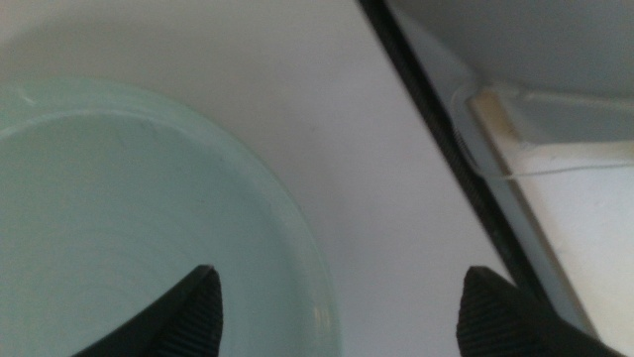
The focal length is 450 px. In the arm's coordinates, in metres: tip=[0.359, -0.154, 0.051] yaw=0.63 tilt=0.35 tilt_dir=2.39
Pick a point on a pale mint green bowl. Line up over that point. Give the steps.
Pale mint green bowl: pixel (142, 198)
Going straight down, the gripper lands at: (340, 267)
Gap right in the image: about -0.076 m
Gap up in the image: about 0.025 m
Image right, in the arm's axes = (cos(yaw), sin(yaw)) = (cos(0.63), sin(0.63)) = (0.808, 0.589)
Image up, in the arm's axes = (-sin(yaw), cos(yaw)) = (-0.589, 0.808)
Move = gap right * image right + gap up * image up = -0.076 * (0.808, 0.589) + 0.025 * (-0.589, 0.808) = (-0.076, -0.025) m
New position = tip + move = (0.359, -0.154) + (-0.076, -0.025) = (0.283, -0.179) m
Length of the move = sqrt((-0.076)^2 + (-0.025)^2) = 0.080 m
Lined up before the move (within 0.02 m)? 0.080 >= 0.02, so no
